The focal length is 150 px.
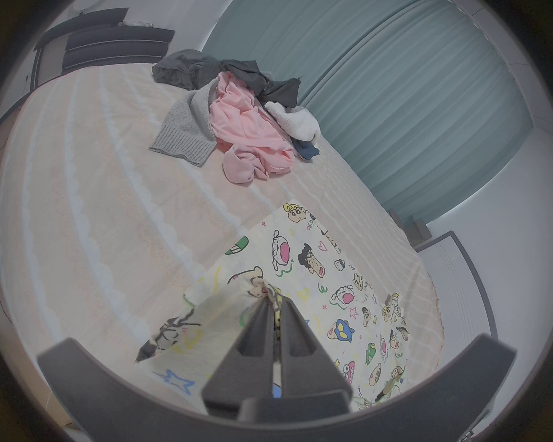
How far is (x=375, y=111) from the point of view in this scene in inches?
36.51

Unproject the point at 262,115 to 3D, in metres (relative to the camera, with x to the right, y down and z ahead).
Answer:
(-0.031, -0.238, 0.292)

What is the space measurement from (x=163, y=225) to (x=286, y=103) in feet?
1.157

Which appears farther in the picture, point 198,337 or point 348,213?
point 348,213

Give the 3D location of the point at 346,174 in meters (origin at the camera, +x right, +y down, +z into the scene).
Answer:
(0.392, -0.261, 0.770)

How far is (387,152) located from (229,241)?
1502 mm

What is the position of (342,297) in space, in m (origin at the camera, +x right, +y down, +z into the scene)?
(0.114, 0.132, 0.229)

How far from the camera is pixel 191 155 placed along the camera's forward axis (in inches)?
7.80

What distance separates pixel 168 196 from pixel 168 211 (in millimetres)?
22

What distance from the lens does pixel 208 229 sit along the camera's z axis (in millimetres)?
168

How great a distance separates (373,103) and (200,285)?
1.568 meters

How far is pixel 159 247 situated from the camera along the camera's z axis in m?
0.125

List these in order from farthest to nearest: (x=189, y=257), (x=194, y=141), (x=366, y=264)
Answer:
(x=366, y=264)
(x=194, y=141)
(x=189, y=257)

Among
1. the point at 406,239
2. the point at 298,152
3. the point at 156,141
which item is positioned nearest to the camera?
the point at 156,141

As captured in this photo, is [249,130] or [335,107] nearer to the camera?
[249,130]

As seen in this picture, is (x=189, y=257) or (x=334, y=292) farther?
(x=334, y=292)

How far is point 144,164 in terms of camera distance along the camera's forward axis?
0.151m

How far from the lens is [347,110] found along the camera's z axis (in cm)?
102.8

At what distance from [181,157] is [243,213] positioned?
0.131 meters

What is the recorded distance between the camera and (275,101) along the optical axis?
0.279 m

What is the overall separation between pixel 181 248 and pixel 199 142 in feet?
0.606

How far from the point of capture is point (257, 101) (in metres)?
0.270

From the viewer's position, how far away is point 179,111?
0.198 meters
